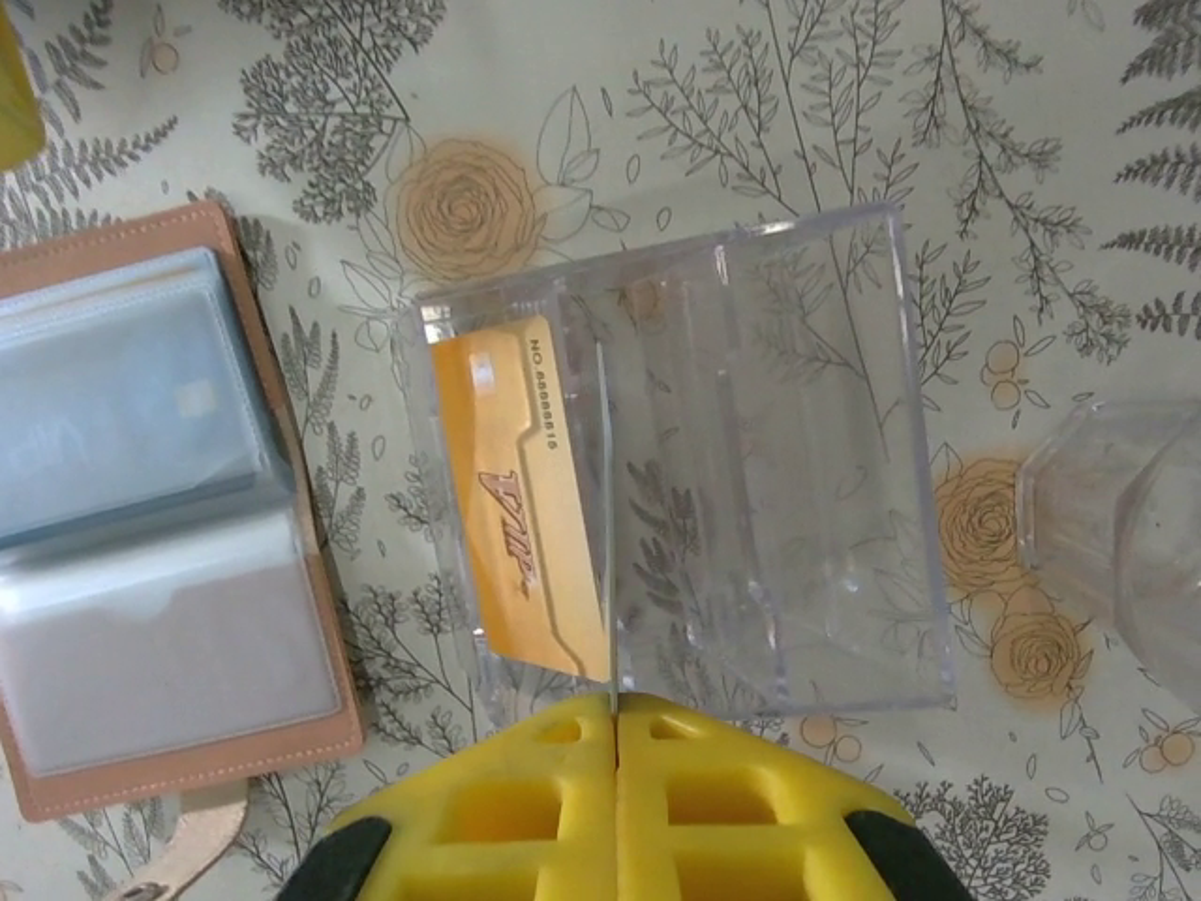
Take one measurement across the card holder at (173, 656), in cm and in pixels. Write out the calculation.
Physical size ≈ 15.7 cm
Opposite edges: (73, 236), (193, 786)
Apparent size = √((193 − 73)² + (786 − 236)²) = 563 px
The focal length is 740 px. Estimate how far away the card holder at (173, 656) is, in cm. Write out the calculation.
Depth = focal length × physical size ÷ apparent size = 740 × 15.7 ÷ 563 = 20.6 cm
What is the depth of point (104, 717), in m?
0.21
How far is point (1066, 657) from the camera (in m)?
0.21
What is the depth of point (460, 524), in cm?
21.0
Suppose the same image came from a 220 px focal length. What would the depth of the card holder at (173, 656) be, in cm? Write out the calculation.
Depth = focal length × physical size ÷ apparent size = 220 × 15.7 ÷ 563 = 6.1 cm
